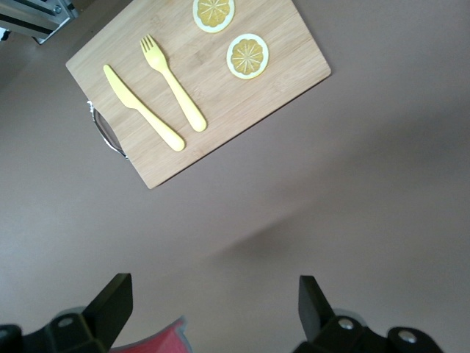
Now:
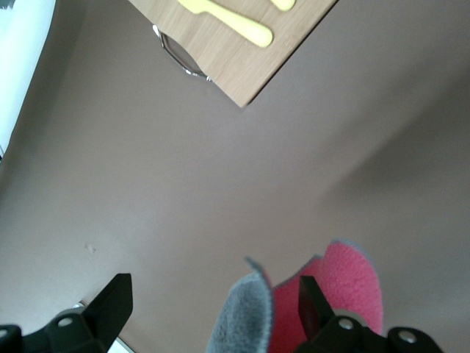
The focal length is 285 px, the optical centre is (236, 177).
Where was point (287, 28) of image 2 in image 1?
[197, 143]
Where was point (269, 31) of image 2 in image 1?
[183, 141]
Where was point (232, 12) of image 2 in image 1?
[157, 117]
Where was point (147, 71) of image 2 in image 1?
[73, 133]
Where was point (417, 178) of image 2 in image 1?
[272, 275]
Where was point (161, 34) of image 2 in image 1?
[94, 110]
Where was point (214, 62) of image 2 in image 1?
[134, 148]
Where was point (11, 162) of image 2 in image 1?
out of view
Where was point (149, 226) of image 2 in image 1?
[40, 266]
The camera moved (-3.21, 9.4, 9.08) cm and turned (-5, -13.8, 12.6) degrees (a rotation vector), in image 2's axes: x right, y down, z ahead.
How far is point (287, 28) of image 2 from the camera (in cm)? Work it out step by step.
Match in image 1: (197, 143)
Lens distortion: small
Without the rotation = (197, 143) rotated by (5, 13.8, -12.6) degrees = (256, 120)
Parallax in y = 120 - 28 = 92 px
Pixels from centre = 120 - 177 = -57 px
Depth = (focal length * move down - pixels from centre * move ahead) / parallax = (285 * 9.4 - (-57) * 9.08) / 92 = (2679 - (-517.56)) / 92 = 3196.56 / 92 = 34.7 cm
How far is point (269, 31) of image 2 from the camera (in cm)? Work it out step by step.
Match in image 1: (183, 141)
Lens distortion: small
Without the rotation = (183, 141) rotated by (5, 13.8, -12.6) degrees = (242, 121)
Parallax in y = 121 - 31 = 90 px
Pixels from centre = 121 - 177 = -56 px
Depth = (focal length * move down - pixels from centre * move ahead) / parallax = (285 * 9.4 - (-56) * 9.08) / 90 = (2679 - (-508.48)) / 90 = 3187.48 / 90 = 35.4 cm
